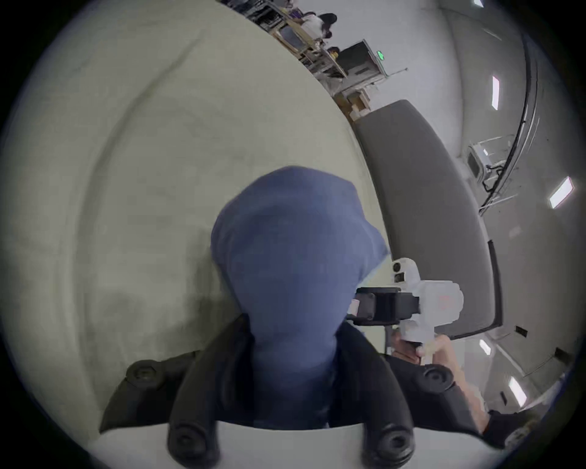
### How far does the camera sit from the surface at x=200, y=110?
121 mm

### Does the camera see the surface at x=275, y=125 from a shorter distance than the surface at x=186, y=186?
No

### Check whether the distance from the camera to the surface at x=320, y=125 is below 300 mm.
No

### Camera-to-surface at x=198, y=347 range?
85 mm

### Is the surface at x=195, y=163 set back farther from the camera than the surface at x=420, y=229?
No

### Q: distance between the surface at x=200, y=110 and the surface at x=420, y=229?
874 mm

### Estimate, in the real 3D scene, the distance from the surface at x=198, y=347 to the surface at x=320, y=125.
496 mm

